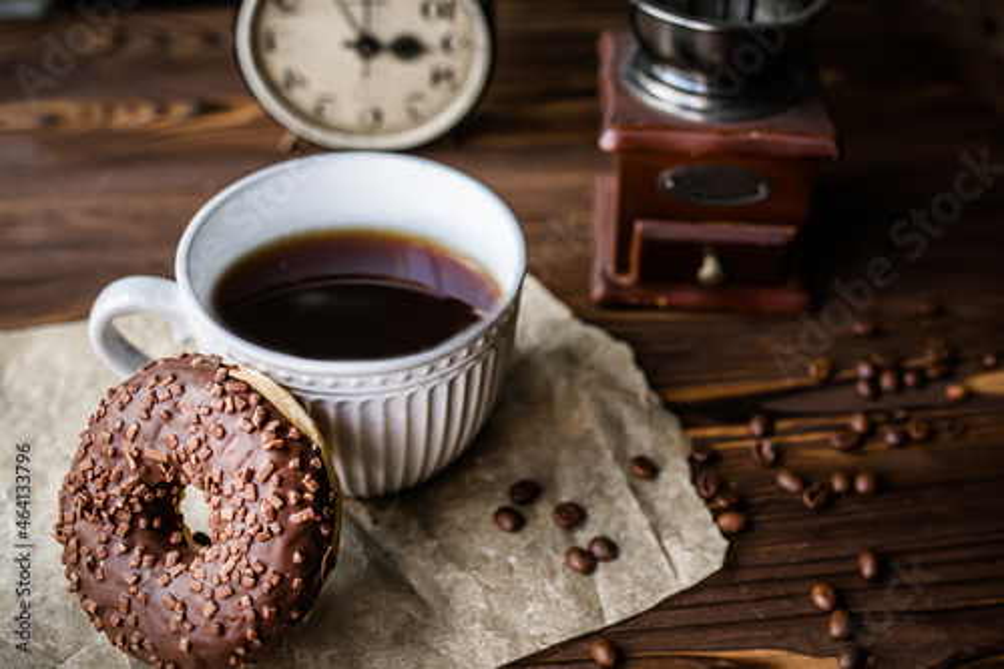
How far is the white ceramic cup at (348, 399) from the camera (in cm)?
54.3
